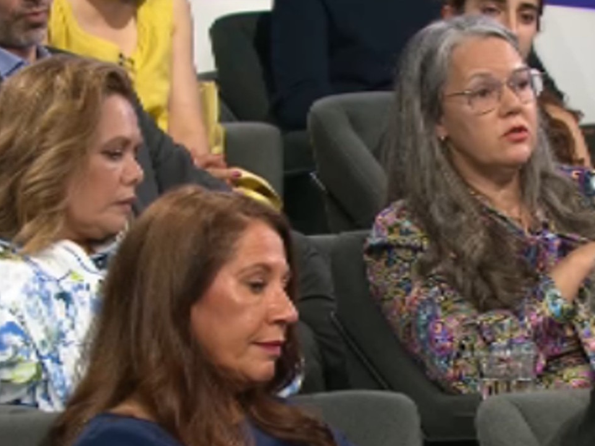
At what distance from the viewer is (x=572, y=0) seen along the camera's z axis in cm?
1131

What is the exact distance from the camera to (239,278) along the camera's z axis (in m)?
4.66

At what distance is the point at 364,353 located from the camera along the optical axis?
676 cm

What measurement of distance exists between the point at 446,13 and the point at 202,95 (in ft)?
2.23

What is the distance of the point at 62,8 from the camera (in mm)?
8218

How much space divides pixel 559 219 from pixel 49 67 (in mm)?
1294

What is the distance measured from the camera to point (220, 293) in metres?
4.62

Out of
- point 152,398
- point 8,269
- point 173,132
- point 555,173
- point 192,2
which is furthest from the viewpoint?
point 192,2

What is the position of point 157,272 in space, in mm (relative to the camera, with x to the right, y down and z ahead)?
(-167, 59, 4488)

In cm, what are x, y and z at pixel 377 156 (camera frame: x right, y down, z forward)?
(18, -15, 830)

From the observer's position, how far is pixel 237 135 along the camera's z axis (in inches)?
340

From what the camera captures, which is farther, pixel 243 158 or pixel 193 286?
pixel 243 158

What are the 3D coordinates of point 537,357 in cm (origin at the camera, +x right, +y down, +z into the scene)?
(41, 23, 634)

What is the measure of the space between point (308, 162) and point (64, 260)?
11.6 feet

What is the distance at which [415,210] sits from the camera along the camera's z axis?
671cm

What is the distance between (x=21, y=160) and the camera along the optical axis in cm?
580

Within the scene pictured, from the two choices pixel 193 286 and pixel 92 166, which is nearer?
pixel 193 286

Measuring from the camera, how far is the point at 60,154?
19.1 ft

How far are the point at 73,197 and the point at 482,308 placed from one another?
886 millimetres

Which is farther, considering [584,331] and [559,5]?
[559,5]

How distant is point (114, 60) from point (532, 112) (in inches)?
60.5

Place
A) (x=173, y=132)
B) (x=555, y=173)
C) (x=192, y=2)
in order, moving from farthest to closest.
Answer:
1. (x=192, y=2)
2. (x=173, y=132)
3. (x=555, y=173)

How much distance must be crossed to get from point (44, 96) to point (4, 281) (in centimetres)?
34
